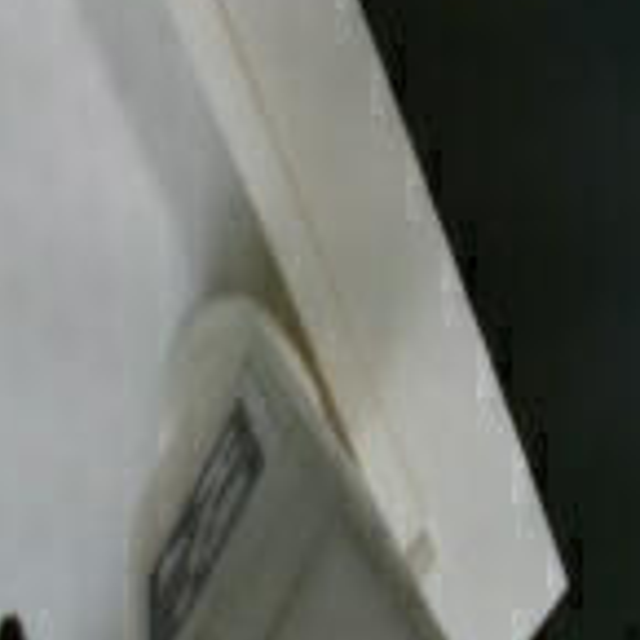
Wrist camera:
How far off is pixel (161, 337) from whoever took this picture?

It's about 0.153 m away.

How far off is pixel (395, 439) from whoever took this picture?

It's about 0.137 m away.

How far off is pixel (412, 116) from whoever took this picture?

It's about 0.160 m away.

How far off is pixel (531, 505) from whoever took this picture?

It's about 0.144 m away.

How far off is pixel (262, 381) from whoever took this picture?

It's about 0.098 m away.

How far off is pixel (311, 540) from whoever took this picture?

It's about 0.062 m away.

